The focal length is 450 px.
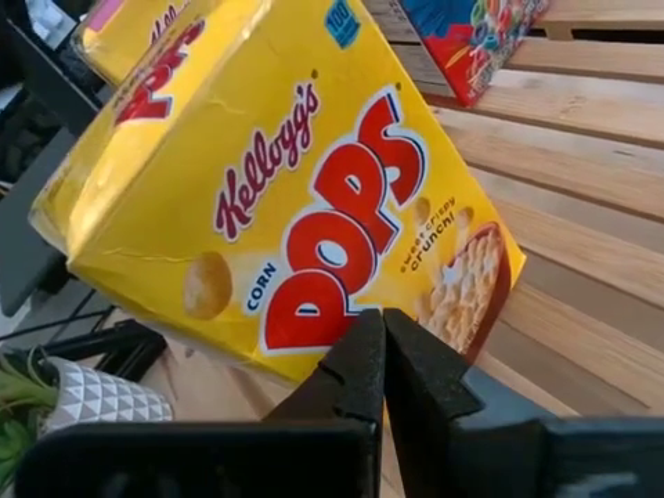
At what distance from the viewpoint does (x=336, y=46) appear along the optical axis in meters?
0.090

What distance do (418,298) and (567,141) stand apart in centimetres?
10.0

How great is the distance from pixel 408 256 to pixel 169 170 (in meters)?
0.063

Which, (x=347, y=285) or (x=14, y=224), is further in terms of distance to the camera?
(x=14, y=224)

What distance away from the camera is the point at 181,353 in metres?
0.530

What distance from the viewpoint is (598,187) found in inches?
6.10

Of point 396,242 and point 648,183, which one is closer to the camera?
point 396,242

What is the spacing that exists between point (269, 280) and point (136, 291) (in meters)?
0.027

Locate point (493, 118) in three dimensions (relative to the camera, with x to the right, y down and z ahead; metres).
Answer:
(0.073, -0.059, 0.199)

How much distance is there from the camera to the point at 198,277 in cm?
9.0

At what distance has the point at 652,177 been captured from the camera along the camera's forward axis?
0.480 feet

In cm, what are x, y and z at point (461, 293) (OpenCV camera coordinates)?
(3.9, 1.4, 13.4)

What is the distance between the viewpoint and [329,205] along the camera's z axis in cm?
10.1

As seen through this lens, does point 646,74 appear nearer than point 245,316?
No

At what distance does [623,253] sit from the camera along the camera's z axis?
13.9 cm

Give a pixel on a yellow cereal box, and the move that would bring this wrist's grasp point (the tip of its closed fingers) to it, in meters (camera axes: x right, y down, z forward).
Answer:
(280, 208), offset (-0.024, -0.027, -0.013)

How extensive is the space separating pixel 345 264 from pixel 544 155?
0.370 ft

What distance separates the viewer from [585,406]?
124 millimetres
